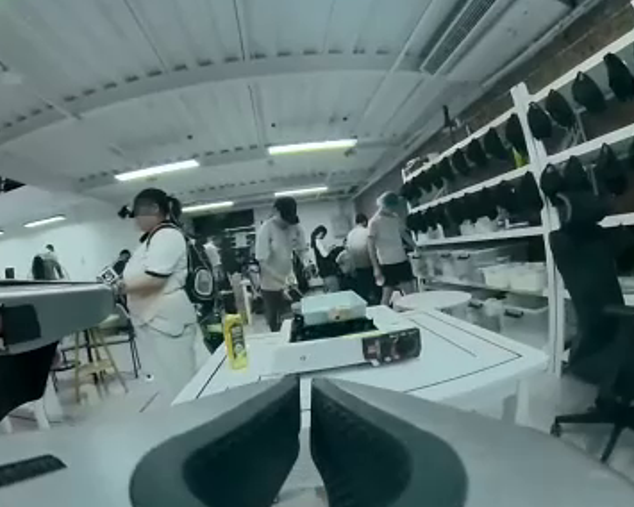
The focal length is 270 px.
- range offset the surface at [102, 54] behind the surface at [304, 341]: 97 cm
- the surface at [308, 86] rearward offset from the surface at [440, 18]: 99 cm
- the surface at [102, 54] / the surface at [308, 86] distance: 216 cm
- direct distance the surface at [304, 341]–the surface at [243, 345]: 20 cm
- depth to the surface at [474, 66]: 211 cm
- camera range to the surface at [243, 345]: 70 cm
